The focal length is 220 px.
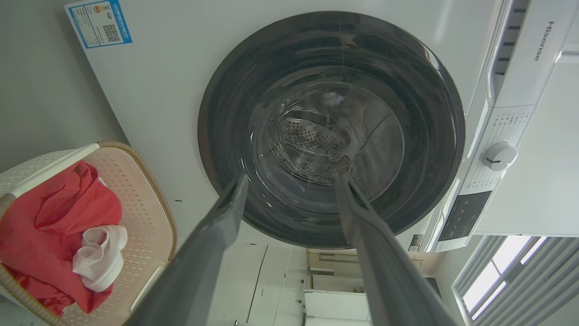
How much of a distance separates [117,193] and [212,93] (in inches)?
10.75

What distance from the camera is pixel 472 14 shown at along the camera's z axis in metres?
0.280

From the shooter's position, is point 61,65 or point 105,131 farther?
point 105,131

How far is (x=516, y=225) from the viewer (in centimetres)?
55.3

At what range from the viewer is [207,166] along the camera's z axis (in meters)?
0.427

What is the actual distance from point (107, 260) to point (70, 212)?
0.106 meters

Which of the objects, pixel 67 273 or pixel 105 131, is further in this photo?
pixel 105 131

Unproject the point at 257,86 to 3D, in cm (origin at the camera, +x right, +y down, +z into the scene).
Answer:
(-5.4, -14.1, 35.4)

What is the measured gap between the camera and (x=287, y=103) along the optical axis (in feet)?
1.284

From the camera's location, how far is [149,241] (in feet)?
1.537

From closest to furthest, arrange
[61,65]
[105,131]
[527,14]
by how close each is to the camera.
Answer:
[527,14] < [61,65] < [105,131]

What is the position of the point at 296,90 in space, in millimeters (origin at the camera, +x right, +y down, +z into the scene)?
(10, -139, 369)

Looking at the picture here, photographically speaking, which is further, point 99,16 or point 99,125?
point 99,125

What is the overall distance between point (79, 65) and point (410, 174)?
0.666 metres

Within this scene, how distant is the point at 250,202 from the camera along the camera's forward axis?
47.9cm

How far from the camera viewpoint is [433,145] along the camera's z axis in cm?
35.2

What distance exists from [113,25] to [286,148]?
0.370 m

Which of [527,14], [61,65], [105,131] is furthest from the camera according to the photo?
[105,131]

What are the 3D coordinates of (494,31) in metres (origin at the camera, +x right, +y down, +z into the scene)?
(0.297, -0.207, 0.300)

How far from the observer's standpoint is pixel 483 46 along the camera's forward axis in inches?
11.77

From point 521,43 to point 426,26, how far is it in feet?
0.542

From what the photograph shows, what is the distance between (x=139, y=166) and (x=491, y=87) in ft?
2.027

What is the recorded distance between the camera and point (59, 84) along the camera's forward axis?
371mm
